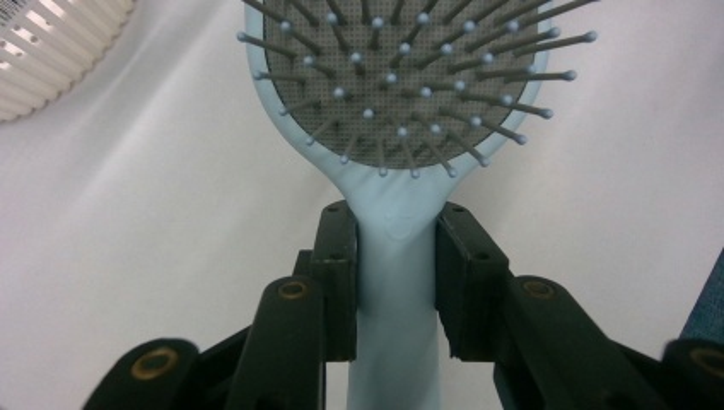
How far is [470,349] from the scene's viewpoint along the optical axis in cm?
7.8

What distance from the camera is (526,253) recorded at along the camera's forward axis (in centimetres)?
17.1

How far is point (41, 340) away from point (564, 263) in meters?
0.245

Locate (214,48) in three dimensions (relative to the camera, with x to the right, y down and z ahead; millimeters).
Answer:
(-80, -85, 199)

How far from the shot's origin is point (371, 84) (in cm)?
8.1

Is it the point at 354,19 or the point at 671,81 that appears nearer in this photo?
the point at 354,19

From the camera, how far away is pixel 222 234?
0.587 ft

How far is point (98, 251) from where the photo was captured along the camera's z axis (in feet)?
0.586

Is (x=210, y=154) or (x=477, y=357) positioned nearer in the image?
(x=477, y=357)

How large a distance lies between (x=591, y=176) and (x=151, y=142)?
22.0cm

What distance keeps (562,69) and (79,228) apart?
254 millimetres

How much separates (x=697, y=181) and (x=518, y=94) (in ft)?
0.522

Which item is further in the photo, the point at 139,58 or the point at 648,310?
the point at 139,58

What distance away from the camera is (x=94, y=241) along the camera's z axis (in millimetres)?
180

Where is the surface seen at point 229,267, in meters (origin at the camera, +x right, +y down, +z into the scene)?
(-0.063, 0.029, 0.175)

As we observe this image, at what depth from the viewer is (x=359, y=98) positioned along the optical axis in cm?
8.2

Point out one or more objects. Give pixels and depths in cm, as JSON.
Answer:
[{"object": "light blue hairbrush", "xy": [397, 103], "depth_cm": 8.2}]

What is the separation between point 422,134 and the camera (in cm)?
8.3
